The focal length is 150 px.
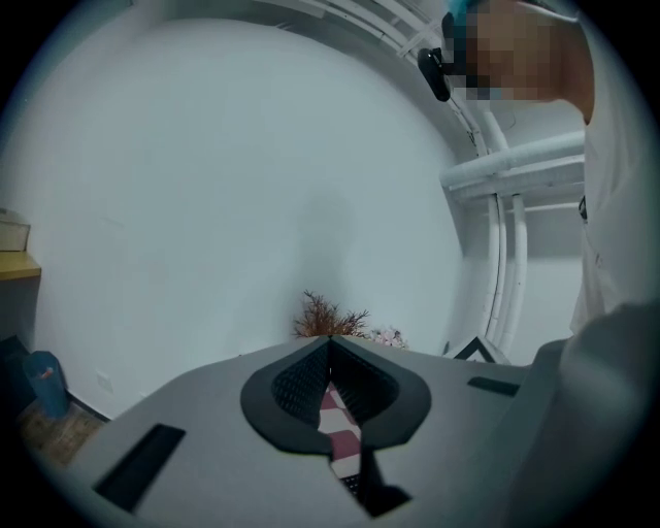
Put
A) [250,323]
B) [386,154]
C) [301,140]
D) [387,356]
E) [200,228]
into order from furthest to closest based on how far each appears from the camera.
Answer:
[386,154], [301,140], [250,323], [200,228], [387,356]

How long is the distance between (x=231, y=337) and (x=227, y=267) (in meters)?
0.234

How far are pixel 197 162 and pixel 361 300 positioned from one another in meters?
0.804

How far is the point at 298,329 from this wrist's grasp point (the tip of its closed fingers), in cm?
47.1

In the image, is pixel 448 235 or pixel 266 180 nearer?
pixel 266 180

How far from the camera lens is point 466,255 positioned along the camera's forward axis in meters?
1.126

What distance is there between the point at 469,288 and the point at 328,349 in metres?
1.542

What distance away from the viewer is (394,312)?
0.735 meters

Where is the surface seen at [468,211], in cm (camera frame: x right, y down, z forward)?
(132.3, -47.0, 114.6)

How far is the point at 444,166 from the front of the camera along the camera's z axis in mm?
1025

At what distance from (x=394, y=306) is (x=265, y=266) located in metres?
0.626

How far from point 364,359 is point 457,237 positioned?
146.8 centimetres

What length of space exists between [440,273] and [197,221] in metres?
1.318

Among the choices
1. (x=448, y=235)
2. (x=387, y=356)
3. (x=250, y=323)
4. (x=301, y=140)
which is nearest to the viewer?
(x=387, y=356)

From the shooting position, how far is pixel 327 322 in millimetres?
517

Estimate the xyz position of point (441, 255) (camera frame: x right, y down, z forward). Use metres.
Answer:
(0.785, -0.044, 0.944)

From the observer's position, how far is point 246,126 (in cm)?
42.9

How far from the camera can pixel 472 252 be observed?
108.2cm

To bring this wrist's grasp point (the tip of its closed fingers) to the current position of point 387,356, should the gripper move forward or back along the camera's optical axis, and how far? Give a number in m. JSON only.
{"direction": "back", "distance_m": 0.034}

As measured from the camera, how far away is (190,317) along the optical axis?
15.12 inches

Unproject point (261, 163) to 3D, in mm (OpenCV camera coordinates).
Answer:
(-233, -341, 465)

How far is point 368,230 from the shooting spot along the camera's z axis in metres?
0.655

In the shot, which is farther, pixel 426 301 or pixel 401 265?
pixel 426 301

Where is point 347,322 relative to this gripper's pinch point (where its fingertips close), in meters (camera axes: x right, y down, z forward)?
(0.056, 0.159, 0.412)

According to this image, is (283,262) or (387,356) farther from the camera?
(283,262)

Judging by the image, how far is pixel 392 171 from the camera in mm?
727

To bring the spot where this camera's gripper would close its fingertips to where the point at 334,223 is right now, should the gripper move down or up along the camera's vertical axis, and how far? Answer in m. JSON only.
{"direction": "up", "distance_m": 0.200}
